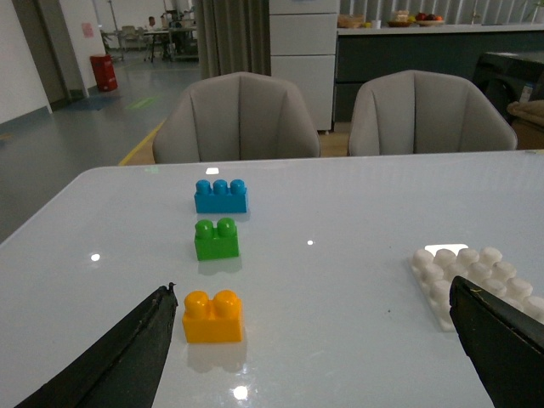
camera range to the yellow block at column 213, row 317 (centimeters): 37
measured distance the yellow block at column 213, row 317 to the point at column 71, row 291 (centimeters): 24
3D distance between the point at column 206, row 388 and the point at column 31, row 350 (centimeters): 22
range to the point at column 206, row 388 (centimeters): 34
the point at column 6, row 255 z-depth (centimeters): 55
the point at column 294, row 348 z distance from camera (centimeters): 38
